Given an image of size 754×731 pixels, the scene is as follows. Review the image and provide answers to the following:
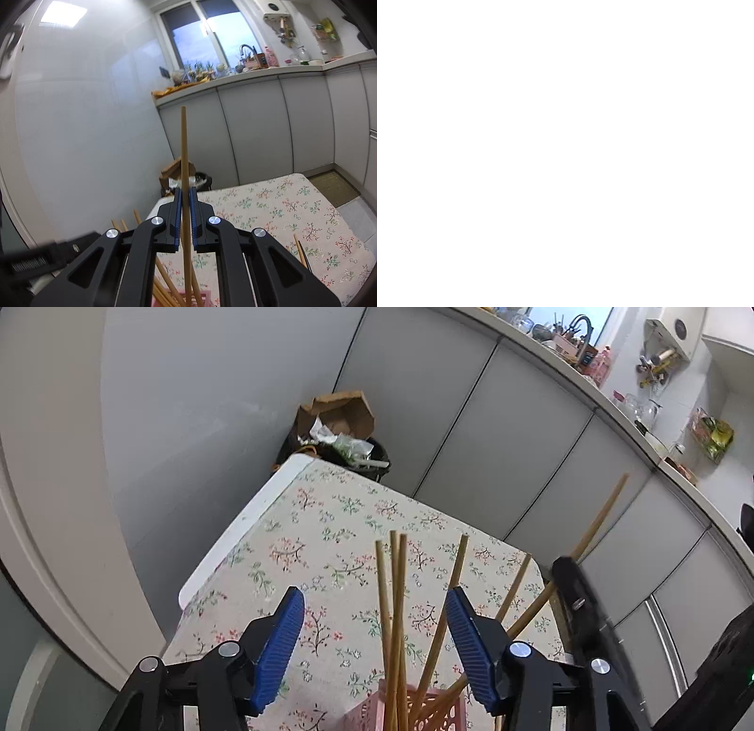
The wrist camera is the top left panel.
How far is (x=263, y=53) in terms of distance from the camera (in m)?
1.08

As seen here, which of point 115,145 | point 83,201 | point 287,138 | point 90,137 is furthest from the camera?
point 287,138

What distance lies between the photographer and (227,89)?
76.1 centimetres

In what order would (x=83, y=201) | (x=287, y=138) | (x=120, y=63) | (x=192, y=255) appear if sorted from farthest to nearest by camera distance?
(x=287, y=138) → (x=120, y=63) → (x=83, y=201) → (x=192, y=255)

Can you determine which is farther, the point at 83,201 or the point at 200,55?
the point at 200,55

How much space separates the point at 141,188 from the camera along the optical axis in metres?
0.64

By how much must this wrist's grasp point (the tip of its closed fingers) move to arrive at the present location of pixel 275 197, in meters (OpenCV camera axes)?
(0.274, 0.087, 0.243)

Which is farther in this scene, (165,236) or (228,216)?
(228,216)

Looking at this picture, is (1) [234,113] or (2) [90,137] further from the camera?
(1) [234,113]

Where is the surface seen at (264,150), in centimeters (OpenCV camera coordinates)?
(48.5, -3.7, 80.9)

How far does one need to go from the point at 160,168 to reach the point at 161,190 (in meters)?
0.13

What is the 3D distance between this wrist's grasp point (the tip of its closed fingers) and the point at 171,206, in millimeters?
37

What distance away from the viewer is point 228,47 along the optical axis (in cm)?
120.0

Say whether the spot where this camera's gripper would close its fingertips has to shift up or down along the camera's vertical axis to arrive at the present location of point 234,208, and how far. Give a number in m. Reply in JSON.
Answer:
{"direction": "down", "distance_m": 0.119}

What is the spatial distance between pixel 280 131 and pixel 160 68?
106.1 cm

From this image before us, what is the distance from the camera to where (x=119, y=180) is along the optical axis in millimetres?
527

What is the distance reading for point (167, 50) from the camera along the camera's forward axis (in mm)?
1354

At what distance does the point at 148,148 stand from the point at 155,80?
55.5cm

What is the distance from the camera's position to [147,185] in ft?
2.25

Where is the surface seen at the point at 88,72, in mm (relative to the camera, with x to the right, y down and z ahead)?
(-396, -340, 416)

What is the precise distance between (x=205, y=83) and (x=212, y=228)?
84.2 centimetres

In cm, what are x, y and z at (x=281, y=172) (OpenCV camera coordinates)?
(64.2, 10.6, 81.1)

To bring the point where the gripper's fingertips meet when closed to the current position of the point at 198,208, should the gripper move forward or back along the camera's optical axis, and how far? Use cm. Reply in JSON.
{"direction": "back", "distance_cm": 3.8}

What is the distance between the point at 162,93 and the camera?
2.925 ft

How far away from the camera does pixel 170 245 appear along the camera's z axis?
6.3 centimetres

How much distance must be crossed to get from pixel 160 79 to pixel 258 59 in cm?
92.9

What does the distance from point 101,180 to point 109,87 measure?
40.3 centimetres
